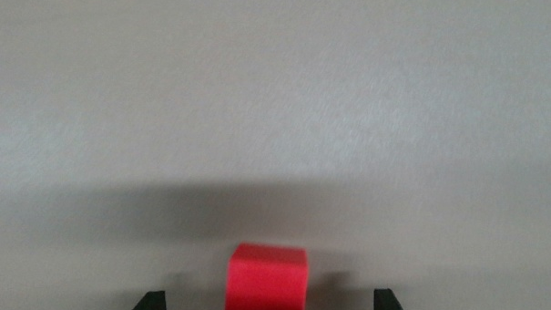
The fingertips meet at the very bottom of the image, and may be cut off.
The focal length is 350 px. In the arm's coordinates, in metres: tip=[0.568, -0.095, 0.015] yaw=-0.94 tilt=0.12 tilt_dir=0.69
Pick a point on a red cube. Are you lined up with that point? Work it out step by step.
Red cube: at (266, 293)
Going straight down, the gripper lands at: (270, 296)
Error right in the picture ≈ 0.000 m
Error up in the picture ≈ 0.006 m
Picture right, in the arm's axes = (cos(yaw), sin(yaw)) = (cos(-0.94), sin(-0.94)) = (0.590, -0.808)
Picture up, in the arm's axes = (-sin(yaw), cos(yaw)) = (0.808, 0.590)
Move = error right × picture right + error up × picture up = 0.000 × (0.590, -0.808) + 0.006 × (0.808, 0.590) = (0.005, 0.004) m
Target = tip + move = (0.568, -0.095) + (0.005, 0.004) = (0.573, -0.091) m
Length of the move = √(0.005² + 0.004²) = 0.006 m
Lined up (within 0.02 m)? 0.006 < 0.02, so yes
